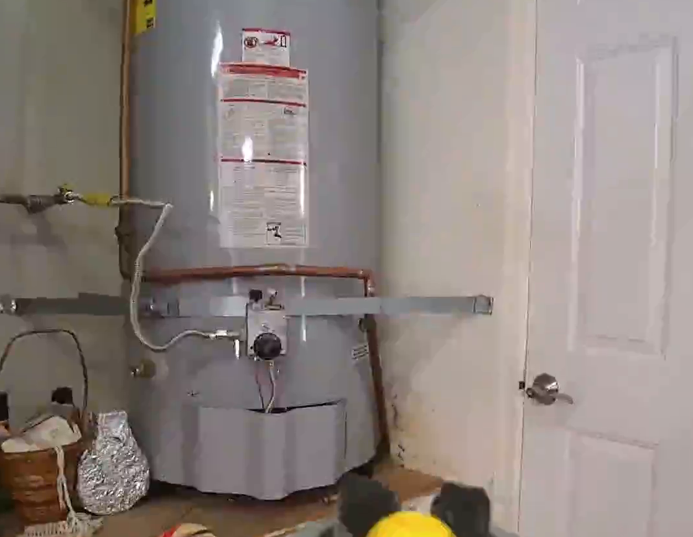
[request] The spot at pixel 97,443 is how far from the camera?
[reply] 4.3 feet
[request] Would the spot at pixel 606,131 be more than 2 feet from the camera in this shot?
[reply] yes
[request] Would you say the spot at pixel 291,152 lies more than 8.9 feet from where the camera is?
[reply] no
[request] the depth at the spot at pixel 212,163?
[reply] 4.5 feet
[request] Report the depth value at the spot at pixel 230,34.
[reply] 4.5 feet
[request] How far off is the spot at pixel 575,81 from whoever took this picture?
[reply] 4.4 feet
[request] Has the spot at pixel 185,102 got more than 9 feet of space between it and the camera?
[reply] no
